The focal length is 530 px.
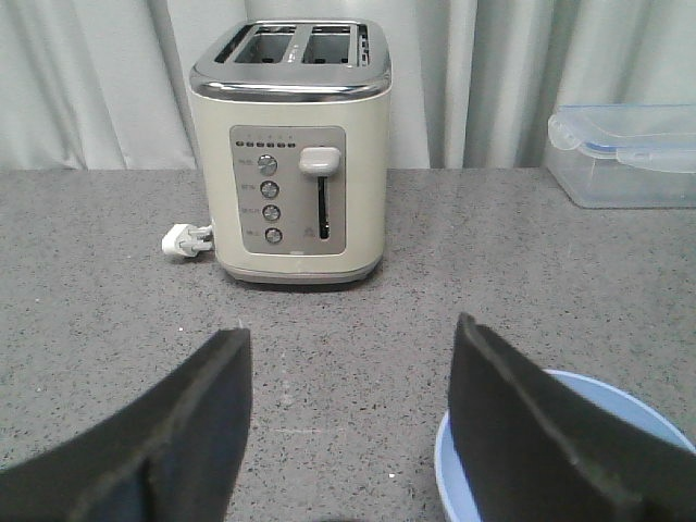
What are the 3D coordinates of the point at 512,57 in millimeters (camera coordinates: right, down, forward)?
(191, -210, 626)

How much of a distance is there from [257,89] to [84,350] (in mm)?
236

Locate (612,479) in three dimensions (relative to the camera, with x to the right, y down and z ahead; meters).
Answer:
(0.032, 0.029, 0.065)

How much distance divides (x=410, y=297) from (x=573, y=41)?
1.256ft

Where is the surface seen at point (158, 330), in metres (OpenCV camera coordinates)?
(-0.151, 0.074, 0.425)

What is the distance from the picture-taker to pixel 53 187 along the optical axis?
2.070ft

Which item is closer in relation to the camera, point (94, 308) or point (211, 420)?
point (211, 420)

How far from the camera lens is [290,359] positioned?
0.398m

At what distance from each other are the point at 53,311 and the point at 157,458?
1.423 ft

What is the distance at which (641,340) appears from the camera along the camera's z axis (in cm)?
41.5

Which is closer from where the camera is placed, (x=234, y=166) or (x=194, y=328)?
(x=234, y=166)

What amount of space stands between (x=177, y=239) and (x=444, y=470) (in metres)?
0.318

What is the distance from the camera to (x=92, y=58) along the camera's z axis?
1.971ft

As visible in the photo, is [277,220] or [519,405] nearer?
[519,405]

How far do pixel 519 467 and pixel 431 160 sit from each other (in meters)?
0.617

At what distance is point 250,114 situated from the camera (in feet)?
1.218

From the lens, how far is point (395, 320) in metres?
0.435

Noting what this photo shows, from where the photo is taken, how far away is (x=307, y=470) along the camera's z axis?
322mm

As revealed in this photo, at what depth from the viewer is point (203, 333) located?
0.423 m

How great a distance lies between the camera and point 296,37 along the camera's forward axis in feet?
1.620

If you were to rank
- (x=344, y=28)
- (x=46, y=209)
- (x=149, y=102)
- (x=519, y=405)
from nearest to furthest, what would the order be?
(x=519, y=405), (x=344, y=28), (x=46, y=209), (x=149, y=102)

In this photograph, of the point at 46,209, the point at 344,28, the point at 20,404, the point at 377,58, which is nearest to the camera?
the point at 20,404

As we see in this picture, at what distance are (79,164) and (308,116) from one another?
1.420ft
